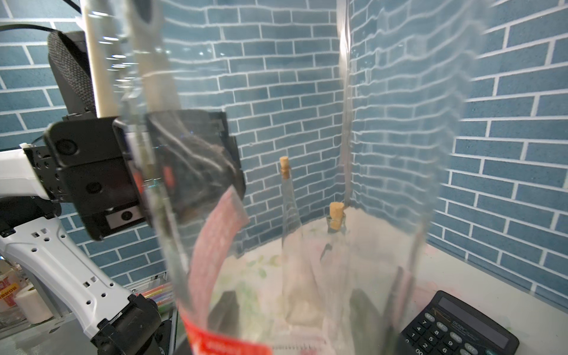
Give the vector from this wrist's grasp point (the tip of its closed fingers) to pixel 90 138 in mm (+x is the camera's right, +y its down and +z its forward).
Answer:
(-119, -76, 25)

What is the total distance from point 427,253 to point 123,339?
73.0 centimetres

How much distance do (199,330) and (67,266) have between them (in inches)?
9.55

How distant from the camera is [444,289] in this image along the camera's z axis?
0.473m

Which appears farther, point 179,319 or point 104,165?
point 104,165

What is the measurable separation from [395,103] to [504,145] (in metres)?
0.247

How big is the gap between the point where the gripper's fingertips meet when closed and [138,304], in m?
0.394

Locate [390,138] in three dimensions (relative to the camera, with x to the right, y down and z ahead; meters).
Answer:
(0.294, -0.120, 0.565)

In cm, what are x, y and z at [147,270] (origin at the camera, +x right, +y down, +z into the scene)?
(-44.6, 25.7, 63.7)

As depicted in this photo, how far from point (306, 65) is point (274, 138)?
0.250 m

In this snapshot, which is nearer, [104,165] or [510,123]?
[104,165]

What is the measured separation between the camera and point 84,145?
0.391 ft

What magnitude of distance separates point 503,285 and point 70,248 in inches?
34.32

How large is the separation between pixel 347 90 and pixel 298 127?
0.201m

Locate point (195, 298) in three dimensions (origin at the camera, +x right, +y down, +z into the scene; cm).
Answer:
(-14.2, 16.5, 30.8)

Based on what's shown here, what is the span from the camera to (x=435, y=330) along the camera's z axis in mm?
375

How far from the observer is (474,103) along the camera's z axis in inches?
18.21

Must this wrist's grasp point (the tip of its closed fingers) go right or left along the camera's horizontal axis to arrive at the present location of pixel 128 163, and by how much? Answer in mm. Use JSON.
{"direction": "left", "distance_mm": 103}

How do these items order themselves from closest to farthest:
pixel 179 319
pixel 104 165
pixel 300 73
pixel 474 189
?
pixel 179 319
pixel 104 165
pixel 474 189
pixel 300 73

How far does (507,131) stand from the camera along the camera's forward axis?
1.392 feet

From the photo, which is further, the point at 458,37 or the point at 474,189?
the point at 474,189

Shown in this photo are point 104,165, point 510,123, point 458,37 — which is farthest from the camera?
point 458,37

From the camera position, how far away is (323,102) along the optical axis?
0.689 metres

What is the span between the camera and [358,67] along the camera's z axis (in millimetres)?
640

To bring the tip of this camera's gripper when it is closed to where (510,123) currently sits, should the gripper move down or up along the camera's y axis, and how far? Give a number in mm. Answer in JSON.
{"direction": "up", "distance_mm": 170}

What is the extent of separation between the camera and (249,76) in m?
0.612

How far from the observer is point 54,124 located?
11.3 cm
